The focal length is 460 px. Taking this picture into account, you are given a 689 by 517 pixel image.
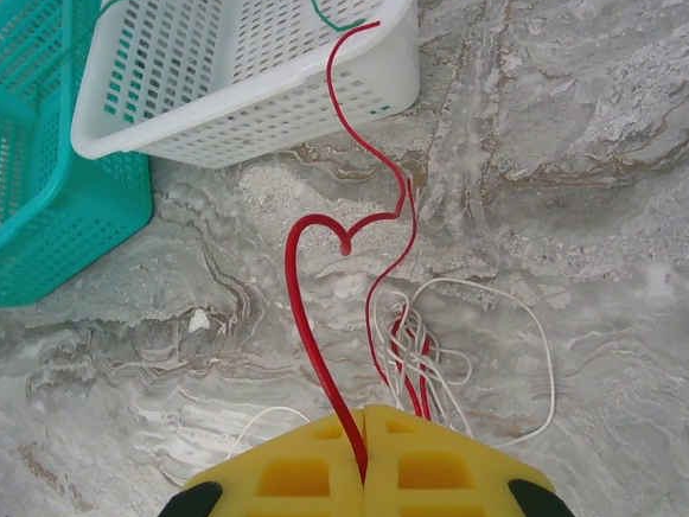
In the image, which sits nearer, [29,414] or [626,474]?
[626,474]

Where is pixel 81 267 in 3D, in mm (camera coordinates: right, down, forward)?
(-252, 9, 449)

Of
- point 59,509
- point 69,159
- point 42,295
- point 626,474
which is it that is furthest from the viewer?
point 42,295

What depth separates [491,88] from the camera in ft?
0.959

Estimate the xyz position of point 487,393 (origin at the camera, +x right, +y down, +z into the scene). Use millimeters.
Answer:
(74, 70, 238)

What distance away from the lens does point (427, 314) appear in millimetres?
268

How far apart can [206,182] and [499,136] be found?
250 mm

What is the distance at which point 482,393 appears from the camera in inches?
9.42

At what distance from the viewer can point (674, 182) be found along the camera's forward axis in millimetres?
223

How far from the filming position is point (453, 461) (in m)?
0.070

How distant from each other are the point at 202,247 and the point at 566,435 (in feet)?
0.965

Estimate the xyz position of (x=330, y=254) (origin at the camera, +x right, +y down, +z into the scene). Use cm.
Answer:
(-0.9, -0.3, 31.6)

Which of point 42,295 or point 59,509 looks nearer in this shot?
point 59,509

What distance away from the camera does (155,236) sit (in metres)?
0.420

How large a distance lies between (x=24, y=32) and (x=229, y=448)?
53.9 cm

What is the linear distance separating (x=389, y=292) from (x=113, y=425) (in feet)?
0.838

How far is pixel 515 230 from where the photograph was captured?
257 millimetres

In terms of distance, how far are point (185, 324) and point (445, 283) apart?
8.30 inches

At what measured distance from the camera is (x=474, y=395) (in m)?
0.241

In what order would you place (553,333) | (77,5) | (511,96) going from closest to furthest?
(553,333)
(511,96)
(77,5)

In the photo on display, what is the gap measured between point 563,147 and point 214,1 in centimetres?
35.9

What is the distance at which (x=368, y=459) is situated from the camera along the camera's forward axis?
7.0 centimetres

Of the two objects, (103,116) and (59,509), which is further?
(59,509)
